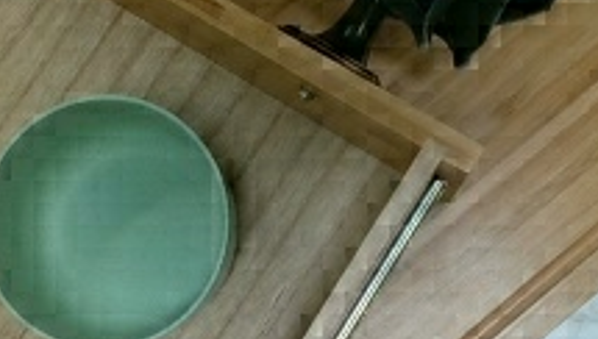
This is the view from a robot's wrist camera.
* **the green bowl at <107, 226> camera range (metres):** 0.418
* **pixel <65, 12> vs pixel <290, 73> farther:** pixel <65, 12>
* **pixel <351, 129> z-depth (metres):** 0.380
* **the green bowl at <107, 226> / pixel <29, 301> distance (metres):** 0.054
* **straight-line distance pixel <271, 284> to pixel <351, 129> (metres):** 0.089
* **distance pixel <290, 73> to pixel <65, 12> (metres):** 0.160
